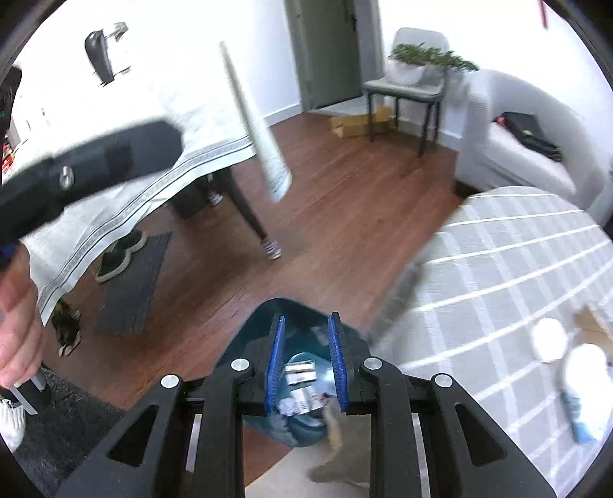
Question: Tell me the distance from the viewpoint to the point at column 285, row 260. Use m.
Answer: 0.857 m

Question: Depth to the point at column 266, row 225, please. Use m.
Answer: 0.989 m

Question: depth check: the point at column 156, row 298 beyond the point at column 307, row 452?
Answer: yes

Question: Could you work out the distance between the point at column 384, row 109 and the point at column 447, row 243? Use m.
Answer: 1.667 m

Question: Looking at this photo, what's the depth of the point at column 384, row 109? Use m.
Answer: 1.371 m

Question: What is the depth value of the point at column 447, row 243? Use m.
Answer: 0.160 m

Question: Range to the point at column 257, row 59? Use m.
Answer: 1.377 m

